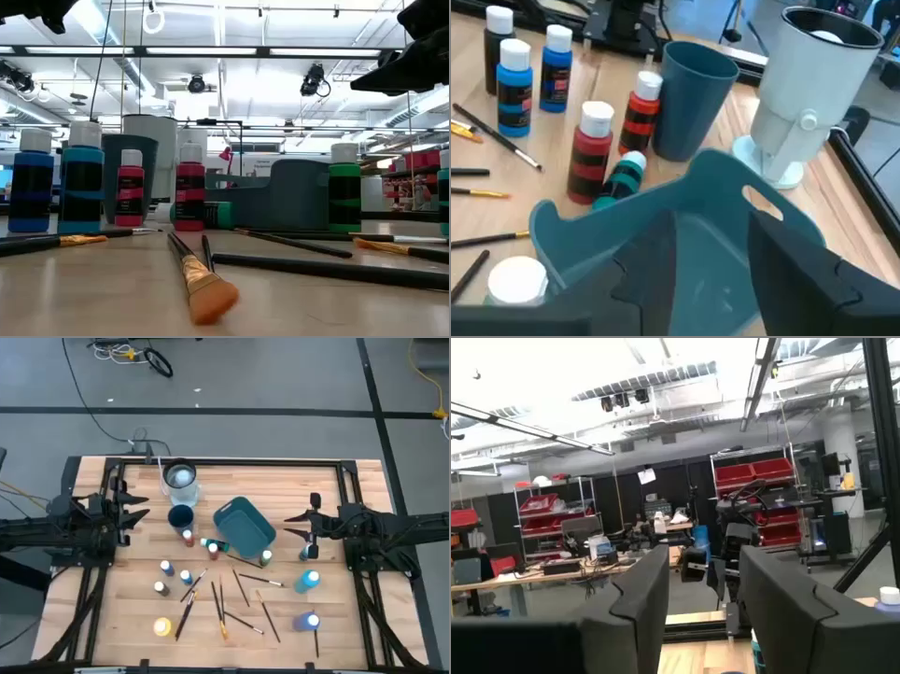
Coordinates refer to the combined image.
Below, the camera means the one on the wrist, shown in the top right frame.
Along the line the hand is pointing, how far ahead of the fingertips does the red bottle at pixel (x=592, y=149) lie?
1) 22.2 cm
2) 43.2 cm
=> 1)
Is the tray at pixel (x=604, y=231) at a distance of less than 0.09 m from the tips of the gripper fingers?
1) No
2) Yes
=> 1)
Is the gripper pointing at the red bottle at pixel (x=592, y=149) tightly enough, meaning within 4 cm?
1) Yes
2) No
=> 2)
